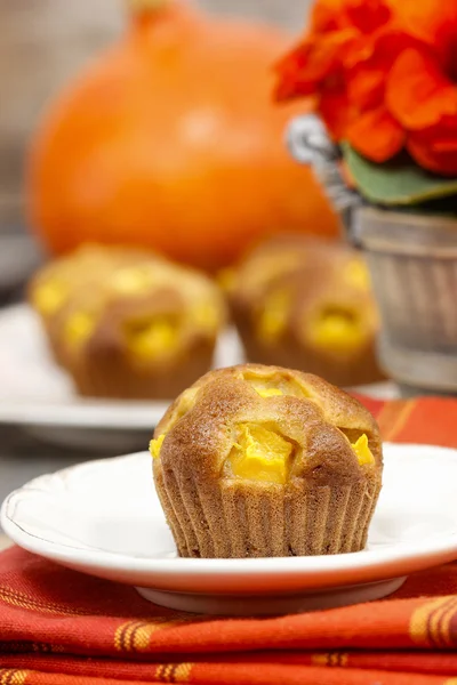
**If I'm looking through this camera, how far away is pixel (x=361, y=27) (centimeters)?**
78.7

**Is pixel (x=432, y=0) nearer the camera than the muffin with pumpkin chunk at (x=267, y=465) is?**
No.

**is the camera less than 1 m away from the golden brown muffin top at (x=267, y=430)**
Yes.

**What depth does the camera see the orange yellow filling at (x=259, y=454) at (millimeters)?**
591

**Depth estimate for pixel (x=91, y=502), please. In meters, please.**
0.639

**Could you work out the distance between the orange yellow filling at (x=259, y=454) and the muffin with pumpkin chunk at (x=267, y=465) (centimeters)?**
0.4

